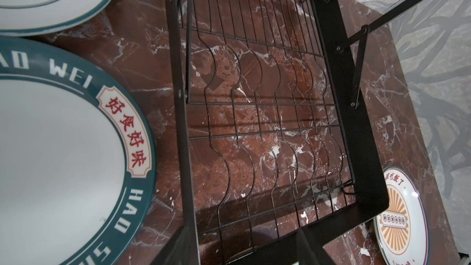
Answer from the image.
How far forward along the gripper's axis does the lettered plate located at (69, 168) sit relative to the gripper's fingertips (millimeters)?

The lettered plate located at (69, 168) is 68mm ahead.

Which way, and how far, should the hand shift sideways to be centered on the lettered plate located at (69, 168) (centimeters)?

Best guess: 15.2cm to the left.

